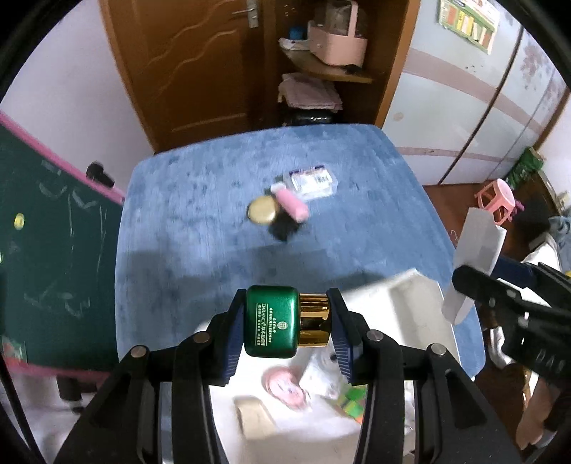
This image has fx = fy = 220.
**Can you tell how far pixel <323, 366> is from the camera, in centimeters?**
25 centimeters

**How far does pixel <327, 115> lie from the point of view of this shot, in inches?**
37 inches

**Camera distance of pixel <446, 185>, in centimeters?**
131 centimeters

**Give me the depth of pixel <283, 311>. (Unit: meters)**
0.10 meters

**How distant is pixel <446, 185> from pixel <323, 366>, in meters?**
1.68 meters

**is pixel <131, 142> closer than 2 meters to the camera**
yes

